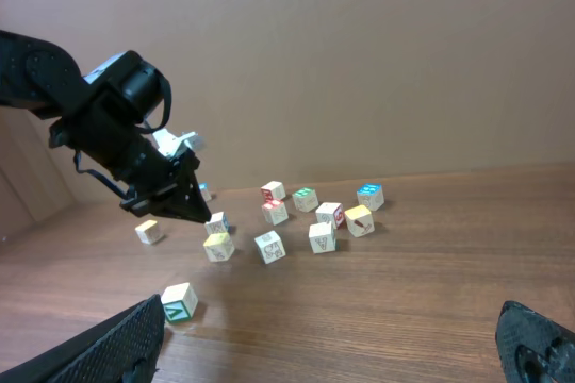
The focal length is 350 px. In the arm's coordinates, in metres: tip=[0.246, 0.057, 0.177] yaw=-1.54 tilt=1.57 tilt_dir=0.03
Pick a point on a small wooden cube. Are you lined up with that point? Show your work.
Small wooden cube: pixel (219, 248)
Spot straight below the gripper: below the picture
Gap right in the picture ≈ -0.201 m
Gap up in the picture ≈ 0.337 m
Picture right, in the arm's axes = (cos(yaw), sin(yaw)) = (cos(-1.54), sin(-1.54)) = (0.031, -1.000)
Picture up, in the arm's axes = (-sin(yaw), cos(yaw)) = (1.000, 0.031)
Move = gap right × picture right + gap up × picture up = -0.201 × (0.031, -1.000) + 0.337 × (1.000, 0.031) = (0.331, 0.211) m
Goal = tip + move = (0.246, 0.057) + (0.331, 0.211) = (0.577, 0.268) m
Distance to move = √(0.331² + 0.211²) = 0.393 m
Lined up (within 0.02 m)? 0.393 ≥ 0.02, so no
